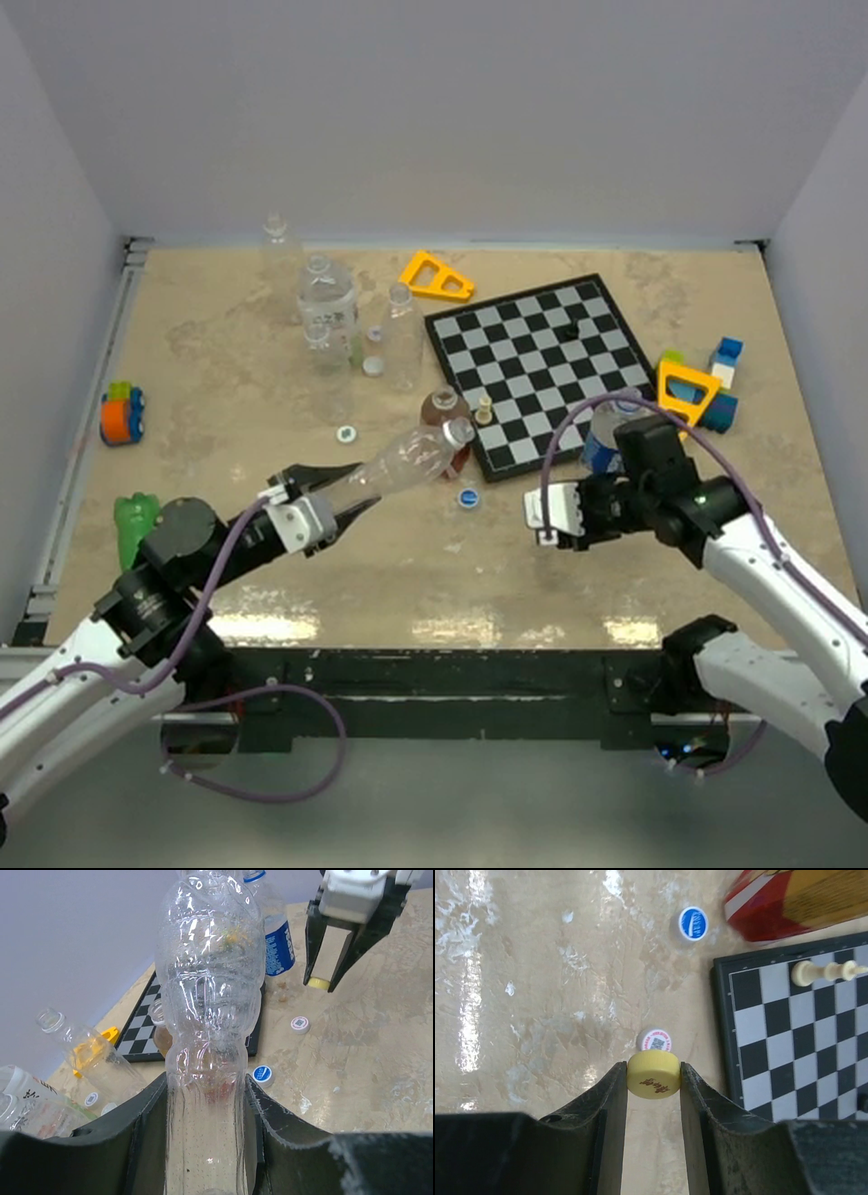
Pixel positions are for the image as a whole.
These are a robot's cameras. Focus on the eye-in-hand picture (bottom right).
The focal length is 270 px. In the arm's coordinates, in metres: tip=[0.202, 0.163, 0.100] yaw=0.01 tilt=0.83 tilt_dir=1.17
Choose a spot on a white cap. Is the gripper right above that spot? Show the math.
White cap: pixel (655, 1038)
Where the gripper would land: (654, 1068)
Error right in the image ≈ 0.035 m
Error up in the image ≈ 0.004 m
Image right, in the arm's axes = (cos(yaw), sin(yaw)) = (cos(0.01), sin(0.01)) = (1.000, 0.010)
Image up, in the arm's axes = (-sin(yaw), cos(yaw)) = (-0.010, 1.000)
Move = error right × image right + error up × image up = 0.035 × (1.000, 0.010) + 0.004 × (-0.010, 1.000) = (0.035, 0.004) m
Target = tip + move = (0.202, 0.163) + (0.035, 0.004) = (0.237, 0.167) m
Length of the move = √(0.035² + 0.004²) = 0.035 m
Lined up (within 0.02 m)? 0.035 ≥ 0.02, so no
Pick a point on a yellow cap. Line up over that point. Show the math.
Yellow cap: pixel (653, 1077)
Where the gripper would land: (654, 1068)
Error right in the image ≈ -0.007 m
Error up in the image ≈ -0.001 m
Image right, in the arm's axes = (cos(yaw), sin(yaw)) = (cos(0.01), sin(0.01)) = (1.000, 0.010)
Image up, in the arm's axes = (-sin(yaw), cos(yaw)) = (-0.010, 1.000)
Move = error right × image right + error up × image up = -0.007 × (1.000, 0.010) + (-0.001) × (-0.010, 1.000) = (-0.007, -0.001) m
Target = tip + move = (0.202, 0.163) + (-0.007, -0.001) = (0.195, 0.162) m
Length of the move = √((-0.007)² + (-0.001)²) = 0.007 m
Lined up before the move (within 0.02 m)? 0.007 < 0.02, so yes
